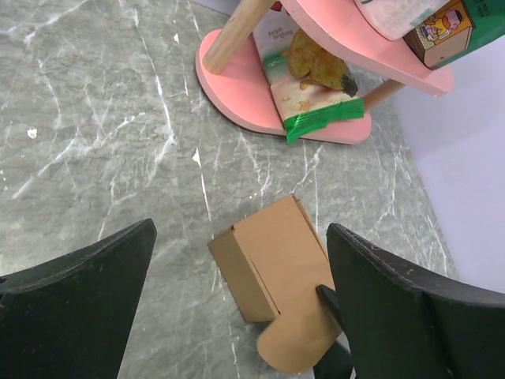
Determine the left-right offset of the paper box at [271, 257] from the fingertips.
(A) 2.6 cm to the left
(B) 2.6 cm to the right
B

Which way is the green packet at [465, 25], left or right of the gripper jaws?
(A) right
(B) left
A

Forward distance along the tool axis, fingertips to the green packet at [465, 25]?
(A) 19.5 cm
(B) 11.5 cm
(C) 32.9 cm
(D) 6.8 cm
C

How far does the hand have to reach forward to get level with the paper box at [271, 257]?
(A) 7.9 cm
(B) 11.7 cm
A

